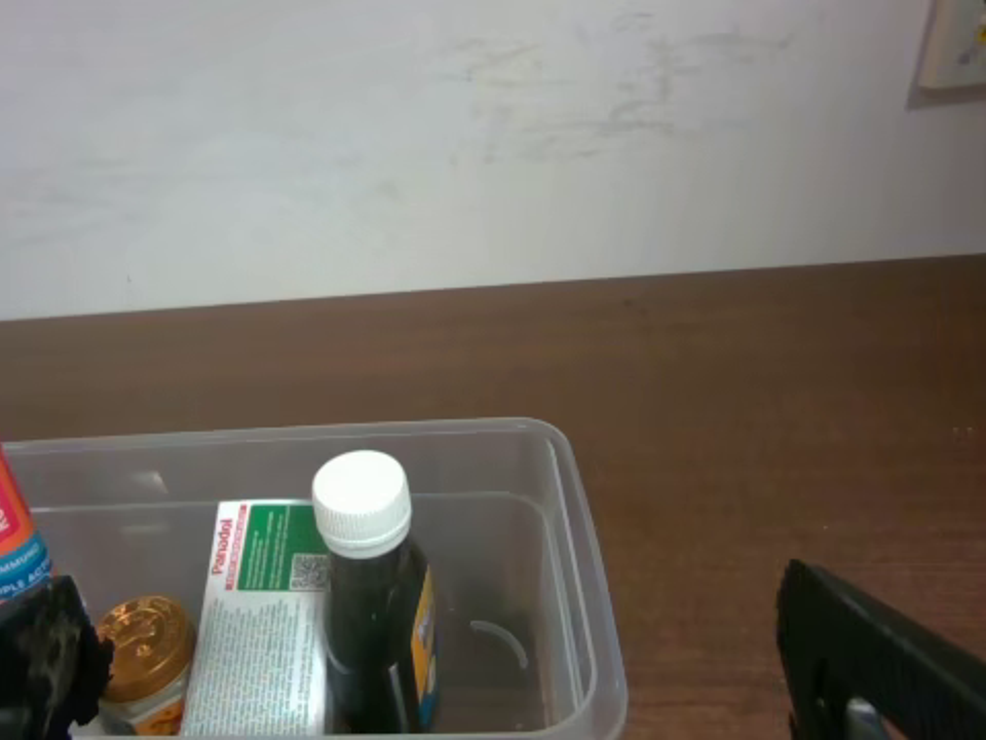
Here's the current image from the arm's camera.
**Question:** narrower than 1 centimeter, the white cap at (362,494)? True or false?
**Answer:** false

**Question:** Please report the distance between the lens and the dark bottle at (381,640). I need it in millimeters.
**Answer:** Roughly 220 millimeters from the viewpoint.

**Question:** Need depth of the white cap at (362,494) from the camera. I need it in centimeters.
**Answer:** The white cap at (362,494) sits about 20.5 centimeters away.

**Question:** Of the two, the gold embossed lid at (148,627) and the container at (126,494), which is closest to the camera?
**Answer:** The gold embossed lid is in front.

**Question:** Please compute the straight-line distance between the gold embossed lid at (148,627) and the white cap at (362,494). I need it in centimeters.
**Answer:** Straight line: 10.6 centimeters.

